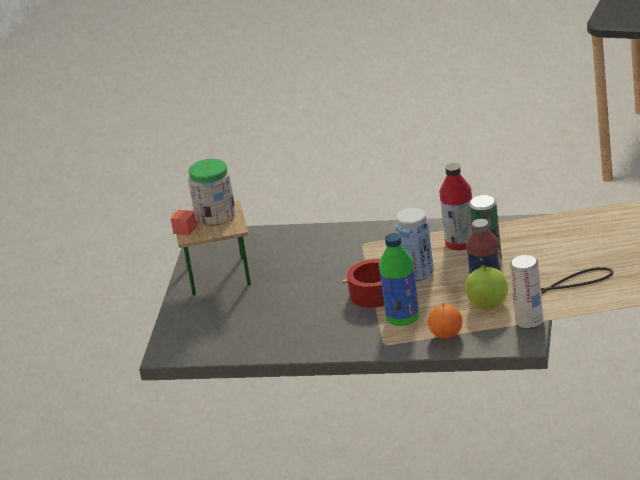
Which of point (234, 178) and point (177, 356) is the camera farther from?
point (234, 178)
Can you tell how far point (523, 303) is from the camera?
4.48 metres
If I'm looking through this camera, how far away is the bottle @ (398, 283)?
4.53 metres
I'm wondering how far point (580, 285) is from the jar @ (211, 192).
0.73 metres
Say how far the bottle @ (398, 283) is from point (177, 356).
0.44 metres
